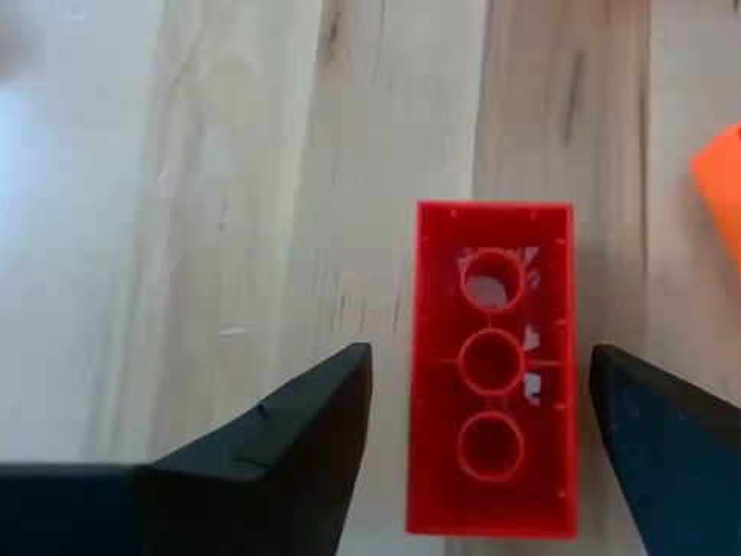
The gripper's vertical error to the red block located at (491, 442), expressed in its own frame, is 1 cm down.
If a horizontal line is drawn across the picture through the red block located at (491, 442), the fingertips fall above it.
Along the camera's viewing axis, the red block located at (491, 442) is 10 cm out.
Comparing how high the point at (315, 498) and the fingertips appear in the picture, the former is lower.
